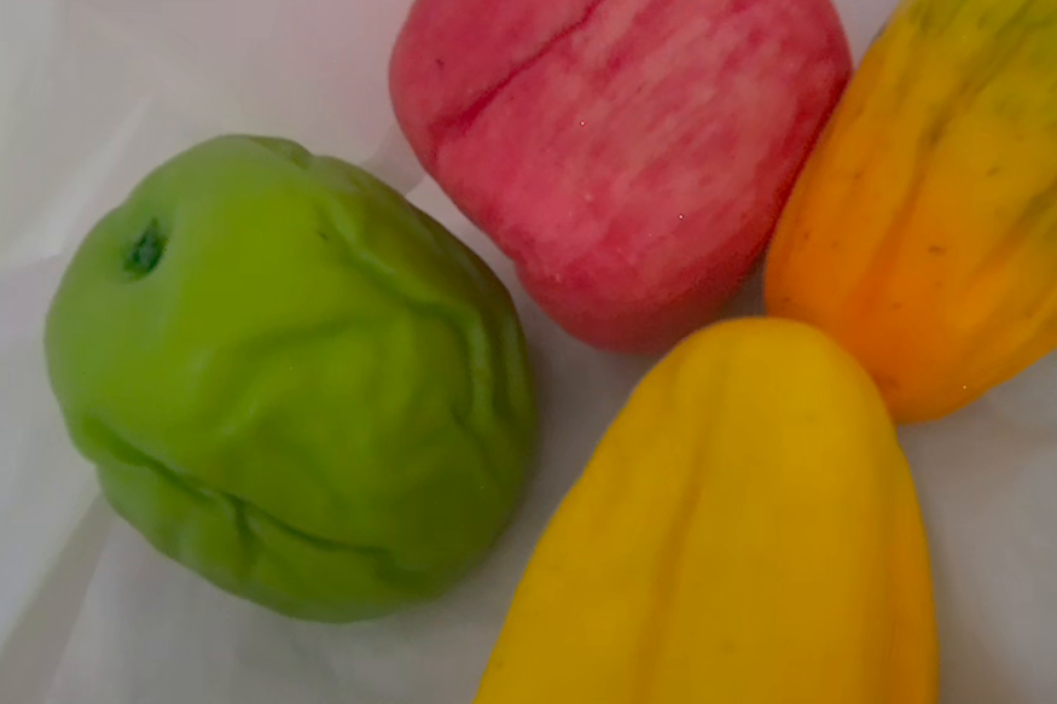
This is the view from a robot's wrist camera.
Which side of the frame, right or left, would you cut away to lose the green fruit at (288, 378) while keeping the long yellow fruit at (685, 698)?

left

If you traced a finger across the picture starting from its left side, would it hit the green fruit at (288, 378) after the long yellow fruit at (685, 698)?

no

